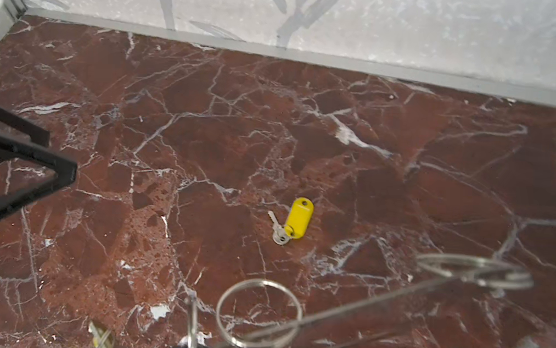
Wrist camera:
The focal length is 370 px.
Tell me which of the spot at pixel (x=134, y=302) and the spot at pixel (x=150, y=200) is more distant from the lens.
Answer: The spot at pixel (x=150, y=200)
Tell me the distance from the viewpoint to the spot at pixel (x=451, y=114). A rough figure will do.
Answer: Roughly 50 cm
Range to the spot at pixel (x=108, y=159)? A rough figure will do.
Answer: Roughly 48 cm
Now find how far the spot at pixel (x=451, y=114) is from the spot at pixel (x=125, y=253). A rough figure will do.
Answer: Roughly 42 cm
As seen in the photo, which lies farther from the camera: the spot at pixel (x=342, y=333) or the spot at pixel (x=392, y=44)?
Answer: The spot at pixel (x=392, y=44)
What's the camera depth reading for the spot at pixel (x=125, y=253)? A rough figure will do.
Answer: Roughly 42 cm
